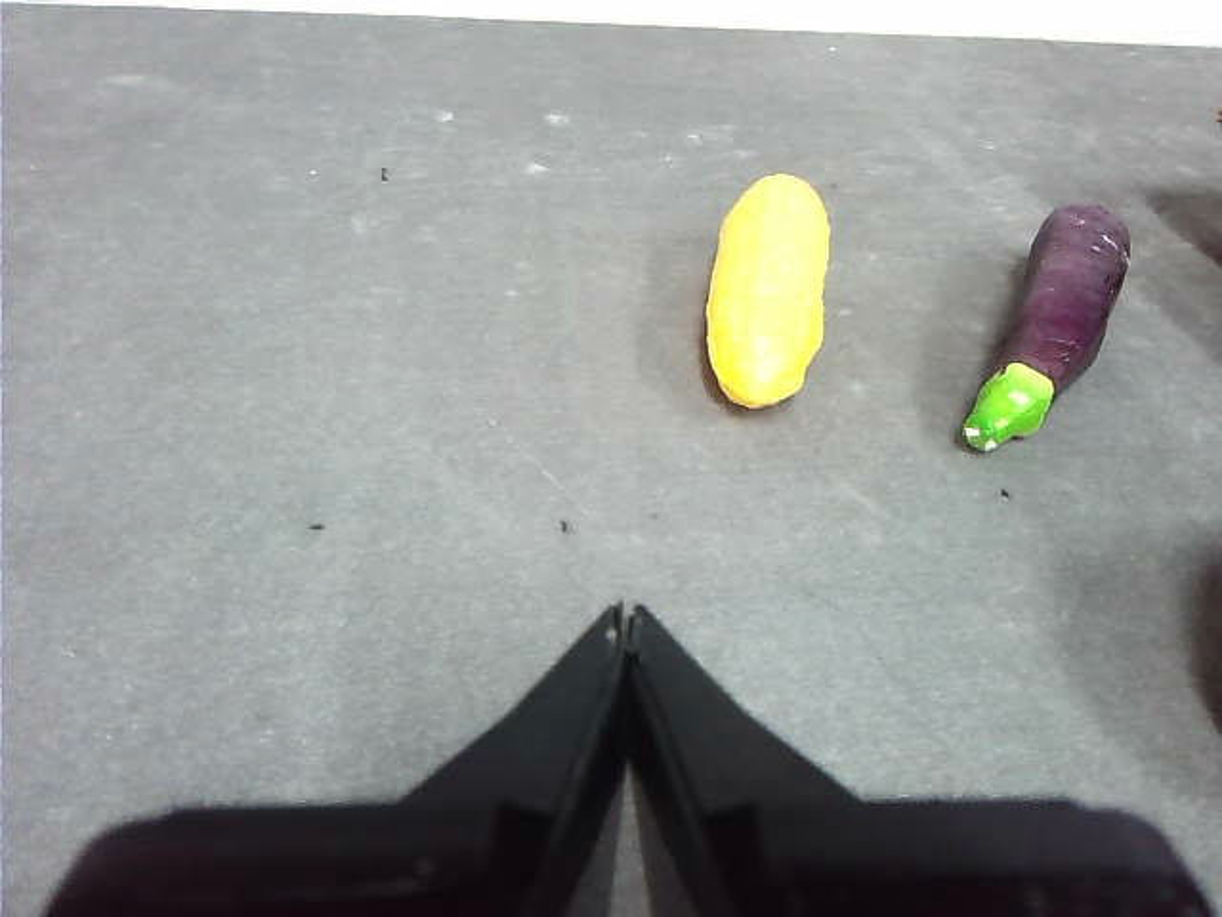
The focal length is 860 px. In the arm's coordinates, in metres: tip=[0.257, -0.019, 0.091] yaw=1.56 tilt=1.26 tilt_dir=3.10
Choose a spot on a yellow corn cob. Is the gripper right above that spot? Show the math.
Yellow corn cob: at (774, 243)
Where the gripper would land: (598, 891)
Offset right in the picture ≈ 0.058 m
Offset up in the picture ≈ 0.215 m
Picture right, in the arm's axes = (cos(yaw), sin(yaw)) = (cos(1.56), sin(1.56)) = (0.011, 1.000)
Picture up, in the arm's axes = (-sin(yaw), cos(yaw)) = (-1.000, 0.011)
Move = offset right · picture right + offset up · picture up = 0.058 · (0.011, 1.000) + 0.215 · (-1.000, 0.011) = (-0.214, 0.060) m
Target = tip + move = (0.257, -0.019) + (-0.214, 0.060) = (0.043, 0.041) m
Distance to move = √((-0.214)² + 0.060²) = 0.222 m
Lined up (within 0.02 m)? 0.222 ≥ 0.02, so no
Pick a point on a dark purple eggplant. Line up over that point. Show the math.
Dark purple eggplant: at (1079, 249)
Where the gripper would land: (598, 891)
Offset right in the picture ≈ 0.181 m
Offset up in the picture ≈ 0.233 m
Picture right, in the arm's axes = (cos(yaw), sin(yaw)) = (cos(1.56), sin(1.56)) = (0.011, 1.000)
Picture up, in the arm's axes = (-sin(yaw), cos(yaw)) = (-1.000, 0.011)
Move = offset right · picture right + offset up · picture up = 0.181 · (0.011, 1.000) + 0.233 · (-1.000, 0.011) = (-0.231, 0.184) m
Target = tip + move = (0.257, -0.019) + (-0.231, 0.184) = (0.026, 0.165) m
Distance to move = √((-0.231)² + 0.184²) = 0.295 m
Lined up before the move (within 0.02 m)? 0.295 ≥ 0.02, so no
